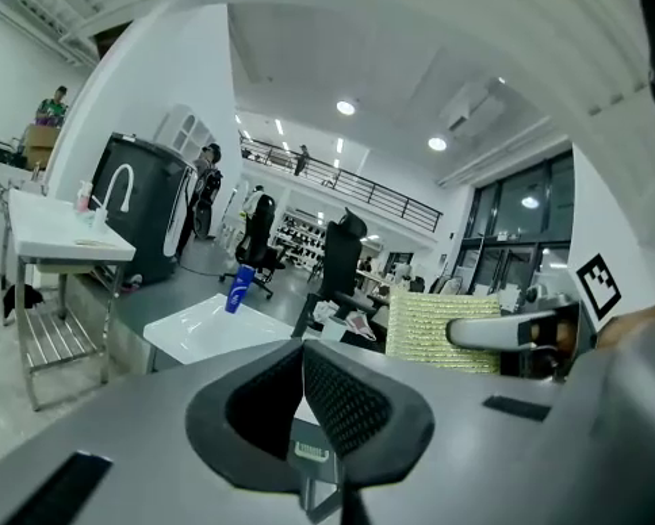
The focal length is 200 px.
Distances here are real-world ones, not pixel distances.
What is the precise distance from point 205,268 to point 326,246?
5.968ft

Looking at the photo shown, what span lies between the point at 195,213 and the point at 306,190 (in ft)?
14.036

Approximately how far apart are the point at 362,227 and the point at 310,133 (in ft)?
18.129

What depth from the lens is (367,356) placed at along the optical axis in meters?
0.100

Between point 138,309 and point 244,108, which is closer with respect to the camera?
point 138,309

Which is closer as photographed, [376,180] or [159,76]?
[159,76]

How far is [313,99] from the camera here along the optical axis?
15.285ft

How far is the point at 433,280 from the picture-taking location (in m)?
5.283

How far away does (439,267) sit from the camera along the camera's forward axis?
5543mm

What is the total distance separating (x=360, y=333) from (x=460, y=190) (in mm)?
6549

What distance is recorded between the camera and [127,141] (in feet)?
2.583

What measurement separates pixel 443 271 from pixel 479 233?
4.527 ft

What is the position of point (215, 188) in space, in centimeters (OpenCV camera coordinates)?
(-133.4, -88.2, 212.2)

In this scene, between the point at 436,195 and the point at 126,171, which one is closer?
the point at 126,171

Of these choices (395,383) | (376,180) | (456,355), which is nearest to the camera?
(395,383)

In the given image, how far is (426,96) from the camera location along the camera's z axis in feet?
12.171

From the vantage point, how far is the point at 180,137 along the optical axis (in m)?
1.902

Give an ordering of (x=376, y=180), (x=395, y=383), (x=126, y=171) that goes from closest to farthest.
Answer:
(x=395, y=383) < (x=126, y=171) < (x=376, y=180)

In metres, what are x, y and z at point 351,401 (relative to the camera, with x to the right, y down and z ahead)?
(0.012, 0.060, 0.082)

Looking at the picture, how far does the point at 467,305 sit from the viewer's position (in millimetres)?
195

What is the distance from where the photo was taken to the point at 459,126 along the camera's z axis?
384.1 cm

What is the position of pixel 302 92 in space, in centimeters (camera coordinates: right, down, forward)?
(-55.9, -464.9, 447.3)

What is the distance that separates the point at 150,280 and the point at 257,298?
1.163 meters
